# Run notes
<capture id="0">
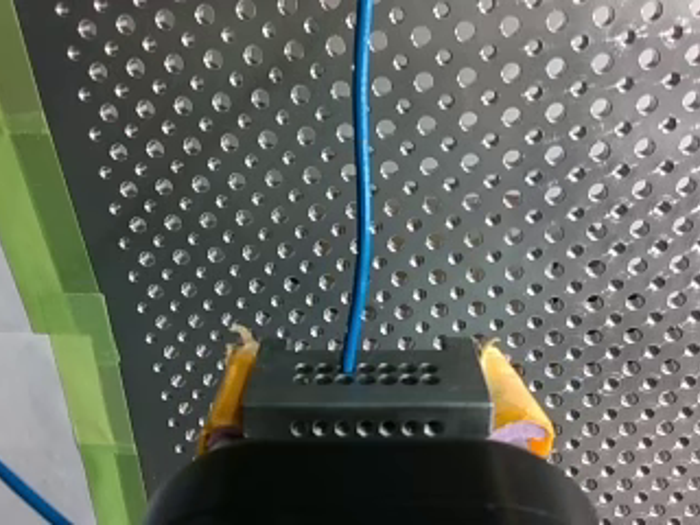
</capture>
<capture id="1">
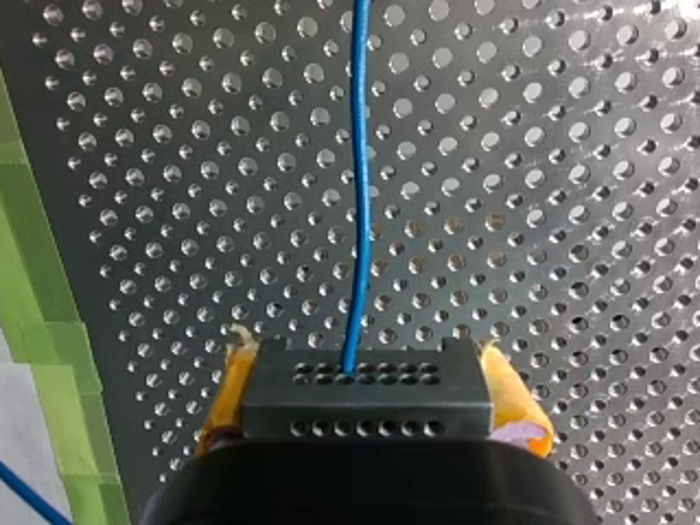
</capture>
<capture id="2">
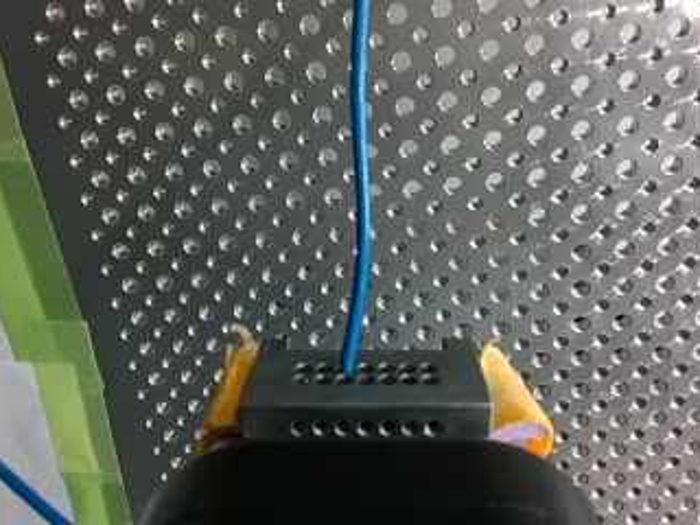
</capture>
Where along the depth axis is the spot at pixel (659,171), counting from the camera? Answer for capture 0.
31.5 cm or so.
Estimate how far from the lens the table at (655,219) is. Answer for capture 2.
31.9 cm.
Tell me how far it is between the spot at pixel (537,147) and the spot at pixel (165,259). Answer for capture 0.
roughly 20.6 cm
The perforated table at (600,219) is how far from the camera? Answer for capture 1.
Roughly 32.2 cm from the viewpoint.
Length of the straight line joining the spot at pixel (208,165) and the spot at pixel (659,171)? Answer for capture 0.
I'd say 22.2 cm.
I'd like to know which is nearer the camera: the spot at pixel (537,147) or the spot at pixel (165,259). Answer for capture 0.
the spot at pixel (537,147)
